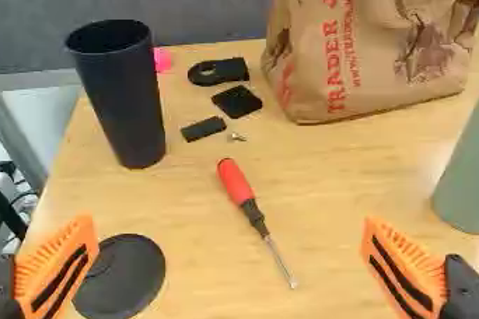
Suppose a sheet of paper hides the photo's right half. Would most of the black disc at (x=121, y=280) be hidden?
no

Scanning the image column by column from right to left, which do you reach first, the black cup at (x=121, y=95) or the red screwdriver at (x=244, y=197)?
the red screwdriver

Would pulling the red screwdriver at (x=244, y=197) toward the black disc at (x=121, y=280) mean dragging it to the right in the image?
no

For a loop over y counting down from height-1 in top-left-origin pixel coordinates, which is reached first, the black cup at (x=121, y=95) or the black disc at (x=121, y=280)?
the black disc

